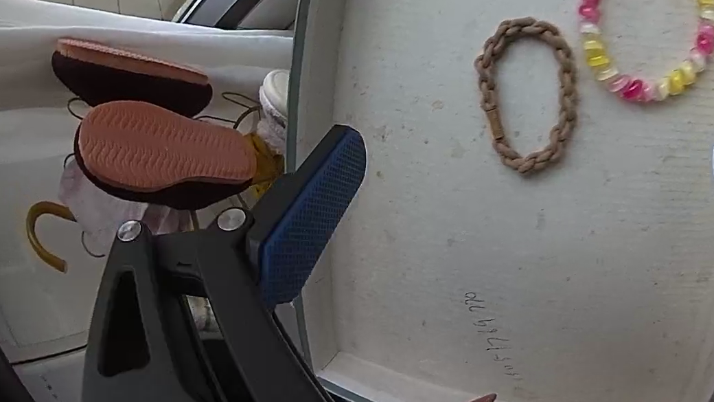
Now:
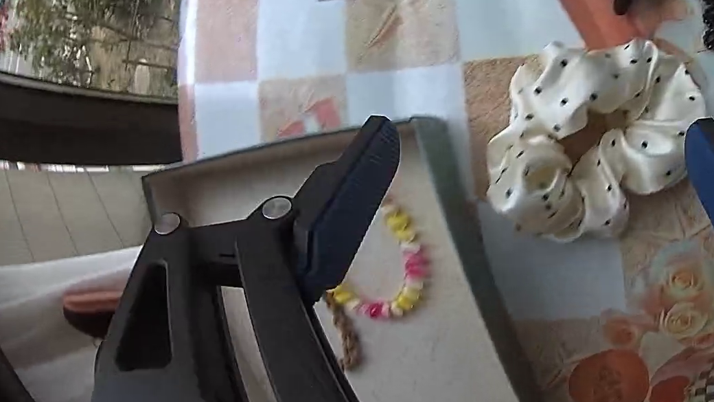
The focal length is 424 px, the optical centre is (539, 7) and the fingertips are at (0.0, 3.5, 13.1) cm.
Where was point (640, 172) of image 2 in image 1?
out of view
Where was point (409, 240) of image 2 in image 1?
out of view
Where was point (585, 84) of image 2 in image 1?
out of view
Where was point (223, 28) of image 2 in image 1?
out of view
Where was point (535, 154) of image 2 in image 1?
out of view
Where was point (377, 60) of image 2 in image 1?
out of view
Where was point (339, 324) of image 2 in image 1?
[567, 101]
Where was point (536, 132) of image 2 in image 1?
out of view
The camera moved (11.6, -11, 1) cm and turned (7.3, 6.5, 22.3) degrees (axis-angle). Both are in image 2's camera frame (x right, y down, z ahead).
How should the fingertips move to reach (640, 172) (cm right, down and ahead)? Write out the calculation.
In image 1: out of view, so can't triangulate
Depth ≈ 15.3 cm
Right of the camera ≈ 3.9 cm
Down from the camera ≈ 6.4 cm
Offset = (right, down, depth) - fingertips = (3.9, 6.4, 15.3) - (0.0, 3.5, 13.1) = (3.9, 2.9, 2.2) cm
If I closed now, would that point be between the fingertips? no
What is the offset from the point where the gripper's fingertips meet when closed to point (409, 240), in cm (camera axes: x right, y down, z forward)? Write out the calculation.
In image 1: out of view, so can't triangulate
Depth ≈ 17.4 cm
Right of the camera ≈ -6.2 cm
Down from the camera ≈ 11.1 cm
Offset = (right, down, depth) - fingertips = (-6.2, 11.1, 17.4) - (0.0, 3.5, 13.1) = (-6.2, 7.6, 4.3) cm
If I closed now, would that point be between the fingertips? no
